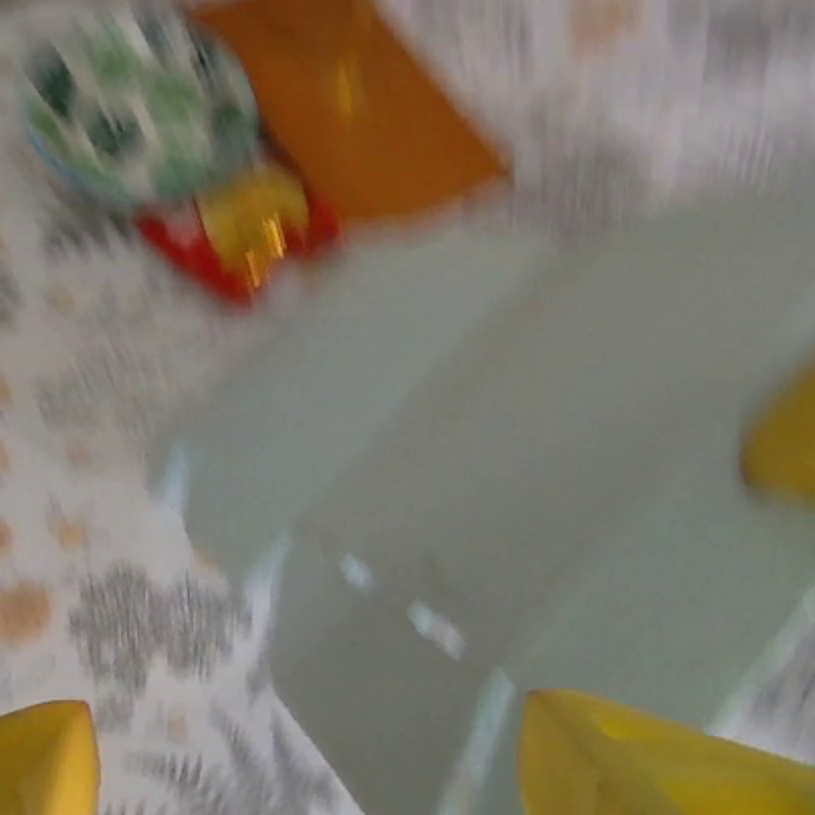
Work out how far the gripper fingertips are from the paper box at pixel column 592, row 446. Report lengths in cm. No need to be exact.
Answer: 11 cm.
